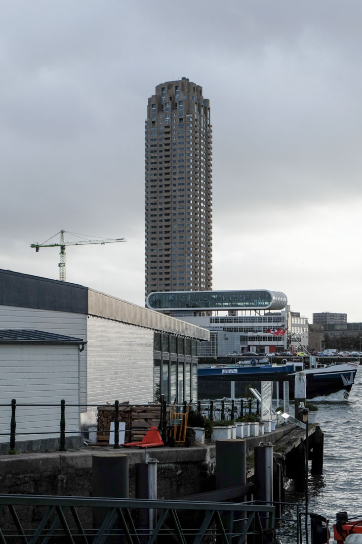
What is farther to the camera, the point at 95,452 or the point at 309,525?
the point at 309,525

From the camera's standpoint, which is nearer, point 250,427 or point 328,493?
point 250,427

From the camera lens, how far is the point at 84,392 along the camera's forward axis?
19312 millimetres

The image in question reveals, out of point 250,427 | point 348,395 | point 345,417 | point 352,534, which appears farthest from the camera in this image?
point 348,395

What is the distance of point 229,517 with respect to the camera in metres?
11.5

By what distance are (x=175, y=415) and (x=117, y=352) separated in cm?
552

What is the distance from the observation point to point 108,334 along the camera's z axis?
21.8 m

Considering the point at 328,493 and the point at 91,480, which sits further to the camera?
the point at 328,493

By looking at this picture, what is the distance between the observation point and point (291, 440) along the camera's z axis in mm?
24453

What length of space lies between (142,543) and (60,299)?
810 cm

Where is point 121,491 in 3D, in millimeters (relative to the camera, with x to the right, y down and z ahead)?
(-1177, 4359, 12688)

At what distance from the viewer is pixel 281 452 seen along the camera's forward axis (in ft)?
70.7

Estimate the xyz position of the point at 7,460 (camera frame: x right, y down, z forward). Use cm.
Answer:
(-365, 395, 1345)

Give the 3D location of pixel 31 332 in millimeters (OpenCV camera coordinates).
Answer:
(-4223, 1699, 18094)

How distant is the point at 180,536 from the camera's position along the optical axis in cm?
939

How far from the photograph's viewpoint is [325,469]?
102ft

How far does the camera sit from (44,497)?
806cm

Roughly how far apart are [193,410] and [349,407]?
4921 centimetres

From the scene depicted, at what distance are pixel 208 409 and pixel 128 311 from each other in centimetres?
470

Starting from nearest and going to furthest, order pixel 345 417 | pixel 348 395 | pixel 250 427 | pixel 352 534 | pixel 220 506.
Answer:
1. pixel 220 506
2. pixel 352 534
3. pixel 250 427
4. pixel 345 417
5. pixel 348 395

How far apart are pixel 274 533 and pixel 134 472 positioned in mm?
3996

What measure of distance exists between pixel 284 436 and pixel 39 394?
39.7ft

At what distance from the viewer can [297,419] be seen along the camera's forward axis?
97.3 feet
